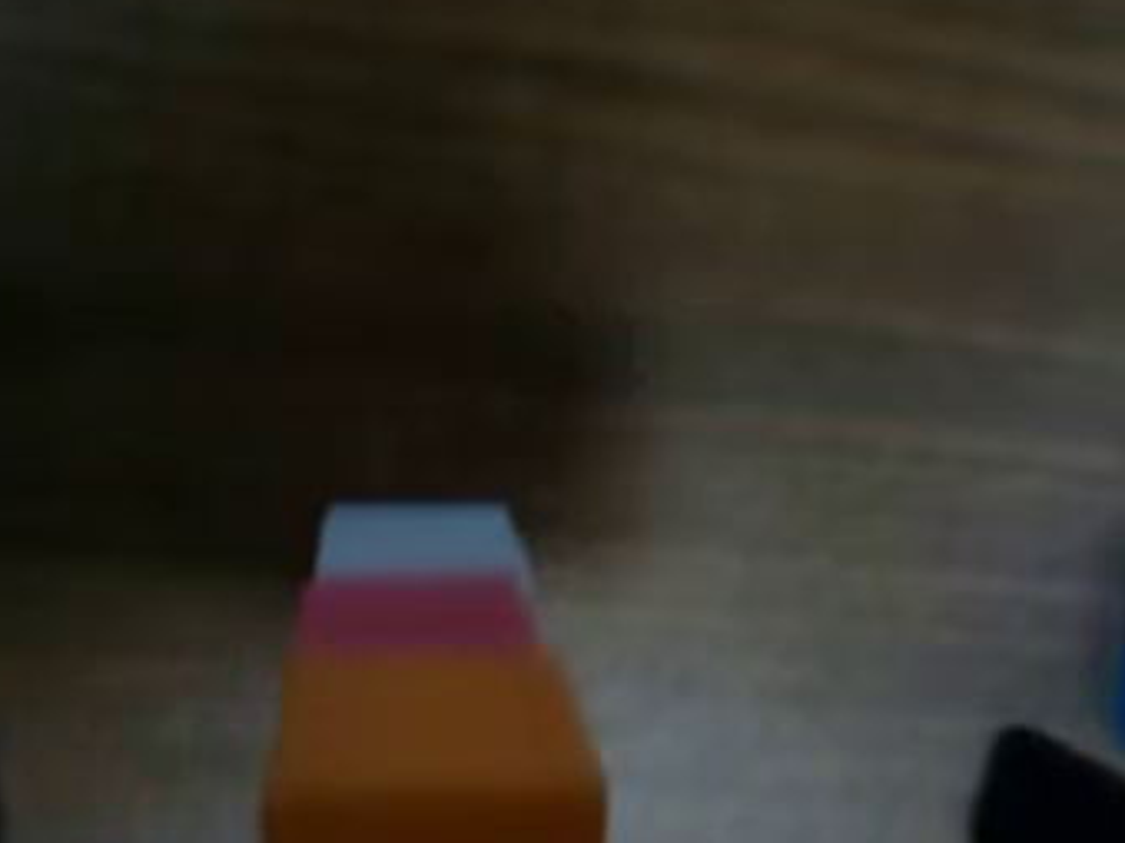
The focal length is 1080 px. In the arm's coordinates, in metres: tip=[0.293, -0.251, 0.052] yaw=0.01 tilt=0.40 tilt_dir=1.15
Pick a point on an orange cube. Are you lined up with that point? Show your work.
Orange cube: pixel (433, 804)
Spot straight below the gripper: (473, 792)
Error right in the image ≈ -0.005 m
Error up in the image ≈ 0.008 m
Image right, in the arm's axes = (cos(yaw), sin(yaw)) = (cos(0.01), sin(0.01)) = (1.000, 0.010)
Image up, in the arm's axes = (-sin(yaw), cos(yaw)) = (-0.010, 1.000)
Move = error right · image right + error up · image up = -0.005 · (1.000, 0.010) + 0.008 · (-0.010, 1.000) = (-0.005, 0.008) m
Goal = tip + move = (0.293, -0.251) + (-0.005, 0.008) = (0.288, -0.243) m
Distance to move = √((-0.005)² + 0.008²) = 0.009 m
Lined up (within 0.02 m)? 0.009 < 0.02, so yes
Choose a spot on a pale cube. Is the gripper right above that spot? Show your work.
Pale cube: pixel (419, 542)
Spot straight below the gripper: (473, 792)
Error right in the image ≈ -0.002 m
Error up in the image ≈ 0.012 m
Image right, in the arm's axes = (cos(yaw), sin(yaw)) = (cos(0.01), sin(0.01)) = (1.000, 0.010)
Image up, in the arm's axes = (-sin(yaw), cos(yaw)) = (-0.010, 1.000)
Move = error right · image right + error up · image up = -0.002 · (1.000, 0.010) + 0.012 · (-0.010, 1.000) = (-0.002, 0.012) m
Goal = tip + move = (0.293, -0.251) + (-0.002, 0.012) = (0.291, -0.239) m
Distance to move = √((-0.002)² + 0.012²) = 0.012 m
Lined up (within 0.02 m)? 0.012 < 0.02, so yes
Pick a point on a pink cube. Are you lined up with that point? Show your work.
Pink cube: pixel (419, 612)
Spot straight below the gripper: (473, 792)
Error right in the image ≈ -0.004 m
Error up in the image ≈ 0.011 m
Image right, in the arm's axes = (cos(yaw), sin(yaw)) = (cos(0.01), sin(0.01)) = (1.000, 0.010)
Image up, in the arm's axes = (-sin(yaw), cos(yaw)) = (-0.010, 1.000)
Move = error right · image right + error up · image up = -0.004 · (1.000, 0.010) + 0.011 · (-0.010, 1.000) = (-0.004, 0.011) m
Goal = tip + move = (0.293, -0.251) + (-0.004, 0.011) = (0.289, -0.240) m
Distance to move = √((-0.004)² + 0.011²) = 0.012 m
Lined up (within 0.02 m)? 0.012 < 0.02, so yes
